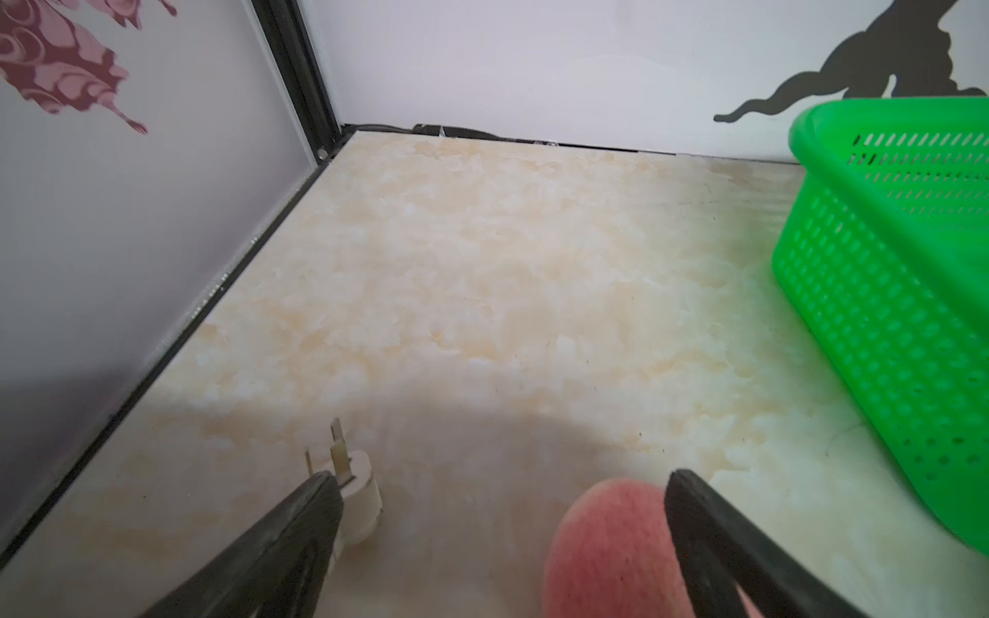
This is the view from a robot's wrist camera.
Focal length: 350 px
Question: Should I advise someone starting from the pink peach at (604,551) to search to the left in the image for the white plug at (353,492)?
[1] yes
[2] no
Answer: 1

Question: To help someone find the white plug at (353,492), should I tell them to look right of the pink peach at (604,551) in the image?
[1] no
[2] yes
Answer: 1

